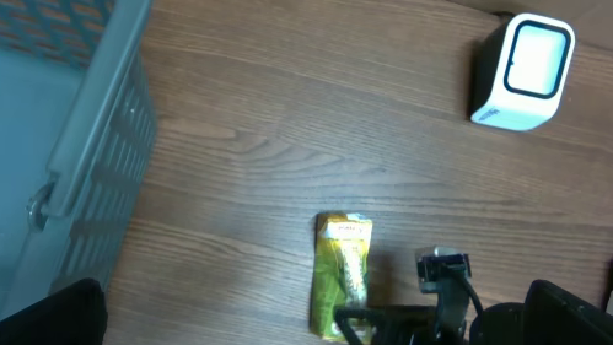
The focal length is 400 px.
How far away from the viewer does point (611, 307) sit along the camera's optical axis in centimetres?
49.7

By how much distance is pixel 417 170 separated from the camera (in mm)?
498

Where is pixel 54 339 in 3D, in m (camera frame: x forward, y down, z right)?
(0.079, 0.033, -0.050)

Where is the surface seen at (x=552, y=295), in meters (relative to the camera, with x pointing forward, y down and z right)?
(0.080, 0.025, 0.049)

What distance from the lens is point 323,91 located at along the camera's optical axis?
0.494 m

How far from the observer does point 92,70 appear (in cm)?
18.4

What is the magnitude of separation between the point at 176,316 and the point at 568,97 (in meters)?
0.581

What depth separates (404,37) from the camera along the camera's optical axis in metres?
0.523

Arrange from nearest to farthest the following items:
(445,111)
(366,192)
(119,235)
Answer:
(119,235)
(366,192)
(445,111)

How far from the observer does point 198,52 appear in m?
0.477

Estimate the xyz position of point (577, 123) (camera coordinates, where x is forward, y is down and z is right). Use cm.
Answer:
(54.5, -6.8, 37.7)

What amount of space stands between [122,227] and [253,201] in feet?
0.461

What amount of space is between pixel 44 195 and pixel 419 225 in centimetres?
40.6

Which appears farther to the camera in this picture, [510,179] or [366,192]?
[510,179]

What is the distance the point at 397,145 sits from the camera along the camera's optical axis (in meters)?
0.499

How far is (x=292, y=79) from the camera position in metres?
0.490

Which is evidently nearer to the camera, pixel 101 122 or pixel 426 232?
pixel 101 122

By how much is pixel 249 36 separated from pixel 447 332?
390 millimetres

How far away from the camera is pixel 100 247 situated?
1.059 feet

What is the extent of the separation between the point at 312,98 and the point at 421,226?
20.6 centimetres

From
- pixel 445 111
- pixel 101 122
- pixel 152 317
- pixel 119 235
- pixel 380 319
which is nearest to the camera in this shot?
pixel 101 122

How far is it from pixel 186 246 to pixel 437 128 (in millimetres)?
339

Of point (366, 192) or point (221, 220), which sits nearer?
point (221, 220)
